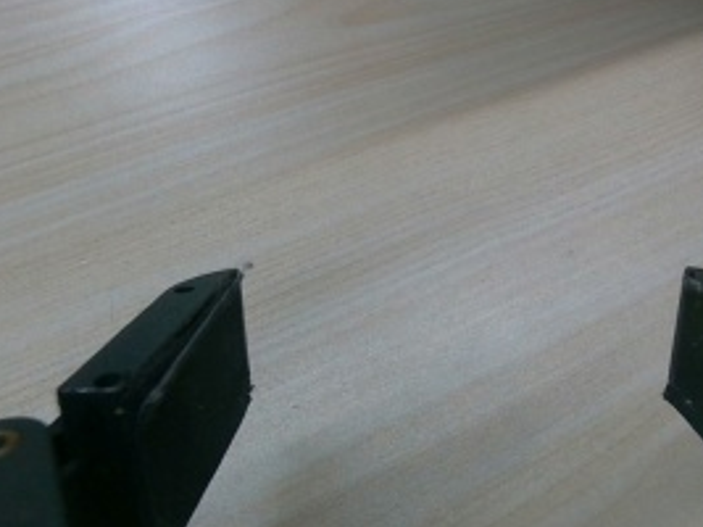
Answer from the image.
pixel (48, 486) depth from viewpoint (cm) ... 5.8
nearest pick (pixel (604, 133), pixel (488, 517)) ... pixel (488, 517)
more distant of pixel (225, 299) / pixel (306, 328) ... pixel (306, 328)
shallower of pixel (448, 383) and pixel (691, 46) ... pixel (448, 383)
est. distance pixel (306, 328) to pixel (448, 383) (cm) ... 3.7
